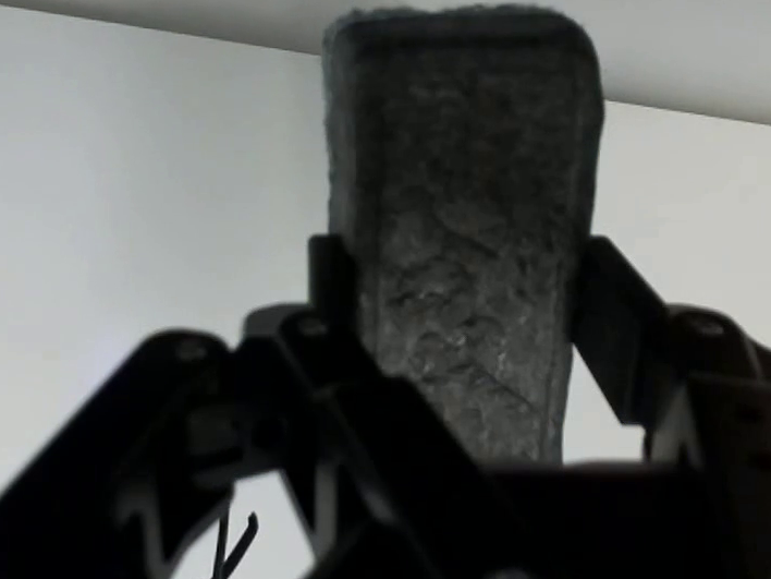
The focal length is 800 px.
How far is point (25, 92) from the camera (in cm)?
37.6
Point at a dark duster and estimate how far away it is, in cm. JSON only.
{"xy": [466, 239], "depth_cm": 15.2}
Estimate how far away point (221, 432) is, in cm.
11.5
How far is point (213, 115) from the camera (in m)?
0.390
